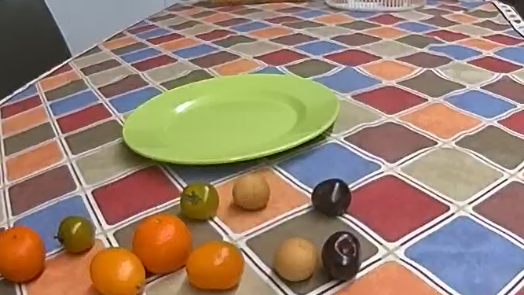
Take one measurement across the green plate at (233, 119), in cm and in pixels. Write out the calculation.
True size ~ 21.5 cm
Edge pixels: (122, 131), (338, 107)
Size in pixels = sqrt((338 - 122)**2 + (131 - 107)**2) = 217 px
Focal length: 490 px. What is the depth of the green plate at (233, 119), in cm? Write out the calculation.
Depth = focal length * true size / size in pixels = 490 * 21.5 / 217 = 48.5 cm
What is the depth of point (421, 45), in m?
0.736
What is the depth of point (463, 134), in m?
0.455
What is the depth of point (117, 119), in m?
0.529
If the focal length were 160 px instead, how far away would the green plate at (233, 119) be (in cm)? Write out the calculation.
Depth = focal length * true size / size in pixels = 160 * 21.5 / 217 = 15.9 cm
